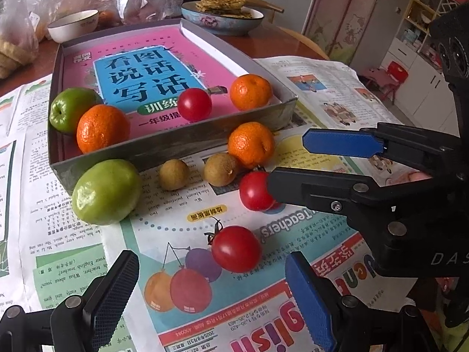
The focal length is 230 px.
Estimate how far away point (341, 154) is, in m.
0.148
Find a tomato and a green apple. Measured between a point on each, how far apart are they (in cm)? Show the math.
Tomato: at (195, 104), depth ≈ 19.0 cm
Green apple: at (72, 108), depth ≈ 15.0 cm
Gap across the image ≈ 9.5 cm
Depth gap = 19.0 − 15.0 = 4.0 cm
Total distance = √(gap across the image² + depth gap²) = √(9.5² + 4.0²) = 10.3 cm
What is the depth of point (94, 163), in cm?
14.6
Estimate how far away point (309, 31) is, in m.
1.366
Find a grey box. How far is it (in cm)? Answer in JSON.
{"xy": [174, 146], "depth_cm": 17.5}
